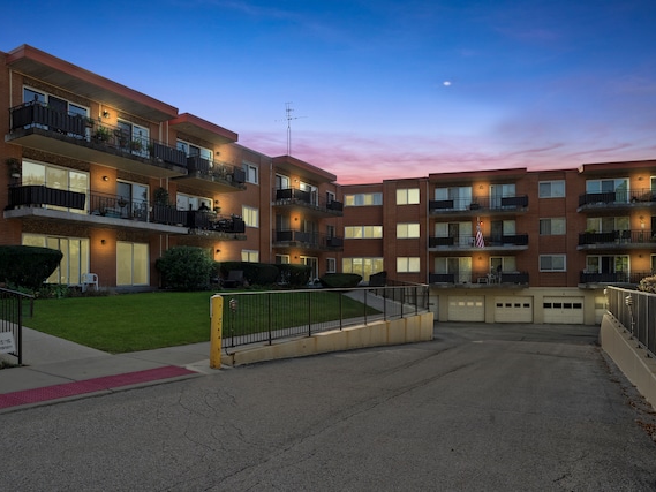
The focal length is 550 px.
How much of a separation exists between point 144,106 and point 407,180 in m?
28.6

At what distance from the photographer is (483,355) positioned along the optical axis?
15.9m

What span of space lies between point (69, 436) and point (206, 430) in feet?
4.78

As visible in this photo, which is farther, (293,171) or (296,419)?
(293,171)

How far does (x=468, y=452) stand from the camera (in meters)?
5.64

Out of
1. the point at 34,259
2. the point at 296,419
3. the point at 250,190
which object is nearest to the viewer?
the point at 296,419

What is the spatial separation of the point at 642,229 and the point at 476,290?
44.7 feet

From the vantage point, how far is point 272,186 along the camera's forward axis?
39.7 m

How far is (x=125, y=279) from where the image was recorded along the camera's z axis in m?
26.1

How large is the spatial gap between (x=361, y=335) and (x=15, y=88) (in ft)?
55.0

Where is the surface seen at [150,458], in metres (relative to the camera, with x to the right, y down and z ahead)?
(-1.71, 2.05, 5.28)

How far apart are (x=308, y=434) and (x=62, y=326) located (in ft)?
31.3

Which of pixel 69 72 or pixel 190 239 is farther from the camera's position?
pixel 190 239

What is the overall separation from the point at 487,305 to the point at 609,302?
93.7ft

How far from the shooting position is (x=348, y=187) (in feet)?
174

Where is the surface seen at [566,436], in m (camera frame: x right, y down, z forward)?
(2.75, 2.19, 6.39)

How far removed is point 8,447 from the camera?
5.47m

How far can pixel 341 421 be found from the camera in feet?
22.4

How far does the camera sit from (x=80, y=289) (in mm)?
22492

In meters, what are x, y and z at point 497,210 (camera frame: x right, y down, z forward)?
(14.06, -2.97, 45.92)

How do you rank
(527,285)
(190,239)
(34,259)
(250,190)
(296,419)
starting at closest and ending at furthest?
(296,419), (34,259), (190,239), (250,190), (527,285)

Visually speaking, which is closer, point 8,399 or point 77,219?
point 8,399

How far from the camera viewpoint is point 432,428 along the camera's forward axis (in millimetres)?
6574
